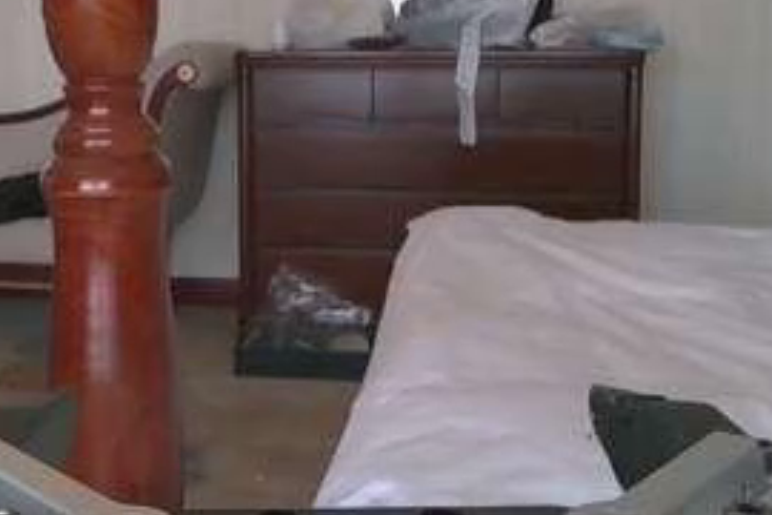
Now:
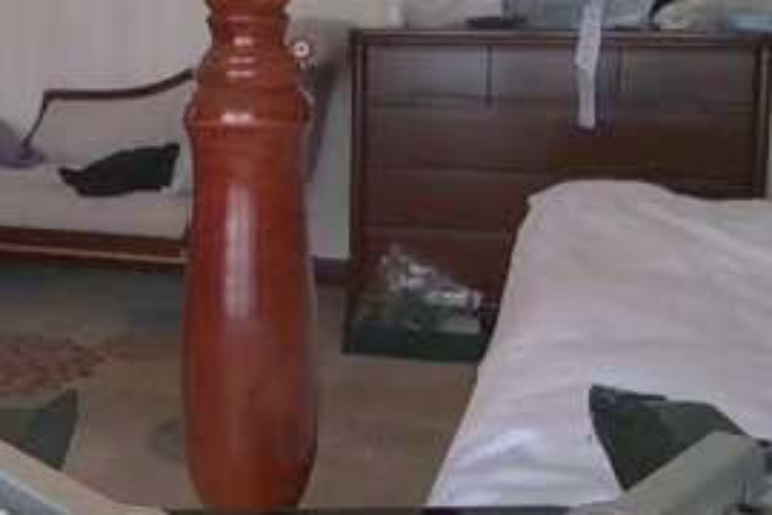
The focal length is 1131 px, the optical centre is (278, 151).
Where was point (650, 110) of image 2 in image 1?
[528, 127]
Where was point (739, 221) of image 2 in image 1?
[605, 245]
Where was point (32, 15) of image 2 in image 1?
out of view
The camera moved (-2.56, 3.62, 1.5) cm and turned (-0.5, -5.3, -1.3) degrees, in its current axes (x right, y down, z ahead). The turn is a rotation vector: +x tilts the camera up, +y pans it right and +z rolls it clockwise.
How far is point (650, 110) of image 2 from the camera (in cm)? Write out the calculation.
In image 1: (528, 127)
Lens distortion: small
Without the rotation = (528, 127) rotated by (0.5, 5.3, 1.3) degrees = (641, 123)
Disparity in y = 123 − 110 = 13 px
Pixels from centre = 123 − 151 = -28 px
Depth = (focal length × move down − pixels from centre × move ahead) / disparity = (1131 × 3.62 − (-28) × 1.5) / 13 = (4094.22 − (-42)) / 13 = 4136.22 / 13 = 318.2 cm
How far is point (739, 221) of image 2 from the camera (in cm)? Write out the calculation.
In image 1: (605, 245)
Lens distortion: small
Without the rotation = (605, 245) rotated by (0.5, 5.3, 1.3) degrees = (719, 247)
Disparity in y = 247 − 221 = 26 px
Pixels from centre = 247 − 151 = 96 px
Depth = (focal length × move down − pixels from centre × move ahead) / disparity = (1131 × 3.62 − 96 × 1.5) / 26 = (4094.22 − 144) / 26 = 3950.22 / 26 = 151.9 cm
